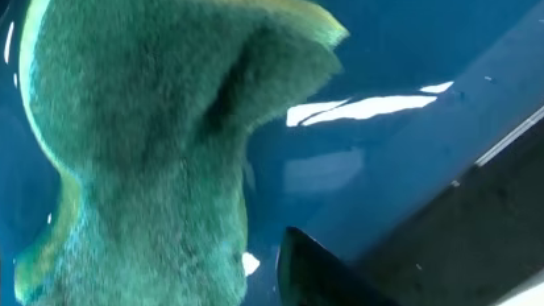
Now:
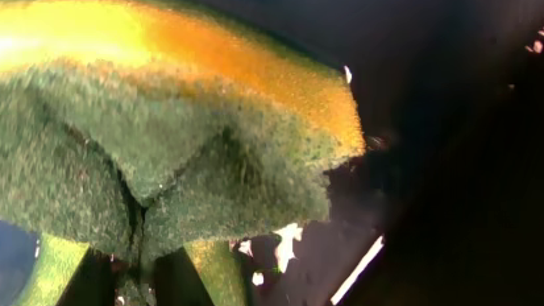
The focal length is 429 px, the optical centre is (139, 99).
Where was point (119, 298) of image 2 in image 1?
on the gripper
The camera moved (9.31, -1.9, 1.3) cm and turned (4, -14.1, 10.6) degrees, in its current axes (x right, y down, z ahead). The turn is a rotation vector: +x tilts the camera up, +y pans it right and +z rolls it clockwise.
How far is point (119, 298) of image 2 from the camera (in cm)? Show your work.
In image 1: it moves with the camera, so can't triangulate
Depth ≈ 6.6 cm
